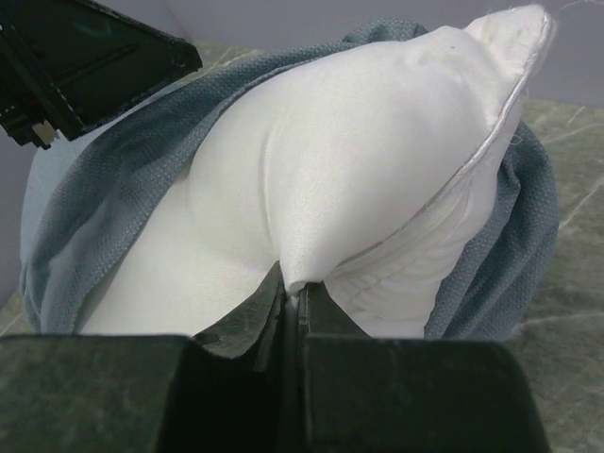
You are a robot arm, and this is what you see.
Depth of the spot at (99, 45) from the viewer? I need it in centimeters. Just the number. 18.3
how far past the spot at (34, 24) is the spot at (525, 346), depth-wise
I need it in centimeters. Just the number. 18.7
Say the depth of the spot at (585, 19). I need it in centimeters. Just the number. 34.3
How far does the camera sit from the spot at (368, 129)? I need it in centimeters. Just the number. 13.1
Estimate the distance from the camera to the spot at (493, 24). I need it in centimeters. Just the number. 14.9
Estimate depth: the spot at (174, 292). I need it in centimeters. Just the number. 17.0
